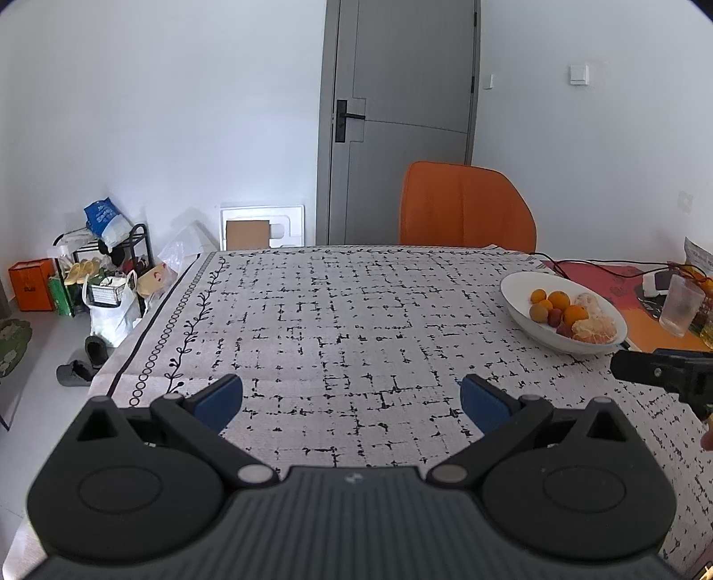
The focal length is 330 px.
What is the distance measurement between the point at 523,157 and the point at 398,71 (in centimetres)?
80.1

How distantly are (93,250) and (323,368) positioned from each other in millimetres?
1899

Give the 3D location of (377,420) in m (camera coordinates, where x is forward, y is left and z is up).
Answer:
(0.268, -0.020, -0.103)

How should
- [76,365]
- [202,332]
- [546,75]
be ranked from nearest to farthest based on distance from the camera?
[202,332] → [546,75] → [76,365]

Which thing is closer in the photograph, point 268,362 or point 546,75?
point 268,362

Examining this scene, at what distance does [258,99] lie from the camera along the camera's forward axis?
1.439m

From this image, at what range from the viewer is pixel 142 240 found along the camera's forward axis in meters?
1.614

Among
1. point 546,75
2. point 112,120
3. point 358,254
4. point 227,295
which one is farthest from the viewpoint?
point 112,120

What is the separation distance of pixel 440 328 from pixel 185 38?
1.898 meters

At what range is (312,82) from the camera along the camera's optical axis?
1.441m

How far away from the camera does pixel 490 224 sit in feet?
3.063

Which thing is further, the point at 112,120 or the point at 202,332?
the point at 112,120

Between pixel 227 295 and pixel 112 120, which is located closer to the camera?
pixel 227 295

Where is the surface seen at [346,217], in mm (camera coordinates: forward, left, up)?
(1809, 38, 445)

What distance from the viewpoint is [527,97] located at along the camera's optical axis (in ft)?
3.789

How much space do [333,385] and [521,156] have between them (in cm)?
147.6

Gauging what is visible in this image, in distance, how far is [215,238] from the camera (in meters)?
1.734

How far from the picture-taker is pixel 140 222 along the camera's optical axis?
1608 millimetres

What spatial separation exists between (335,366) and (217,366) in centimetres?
12.0

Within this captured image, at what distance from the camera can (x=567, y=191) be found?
3.413ft

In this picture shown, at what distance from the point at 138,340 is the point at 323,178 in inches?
59.97

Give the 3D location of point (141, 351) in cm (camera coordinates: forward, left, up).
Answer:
(31.4, 23.9, -6.0)

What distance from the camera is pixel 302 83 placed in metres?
1.434
